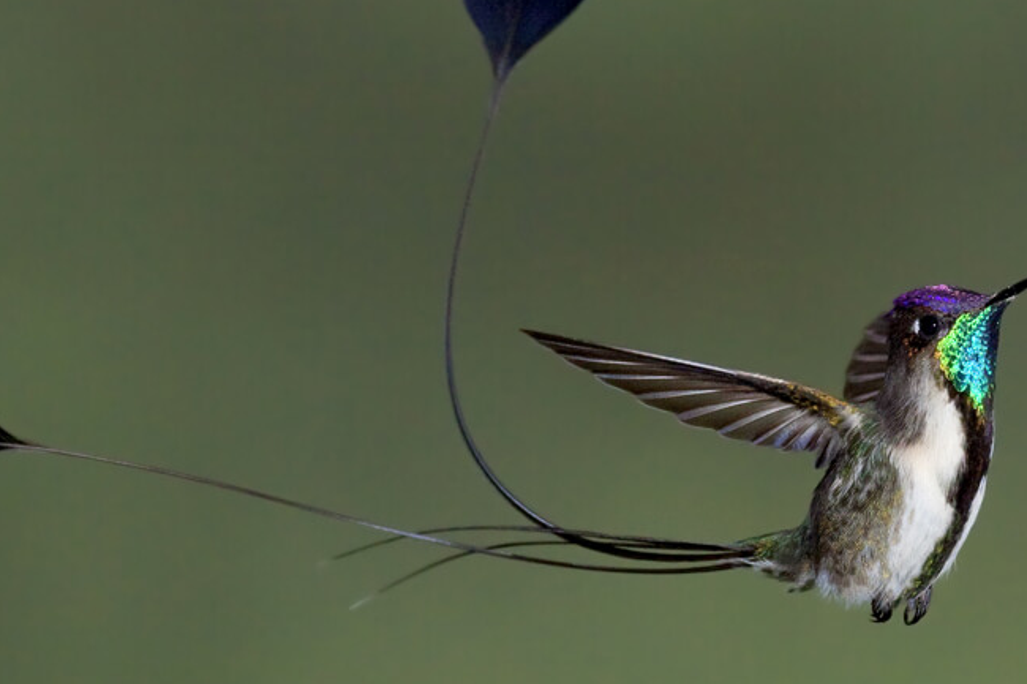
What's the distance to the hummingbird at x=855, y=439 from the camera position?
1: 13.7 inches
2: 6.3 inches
1
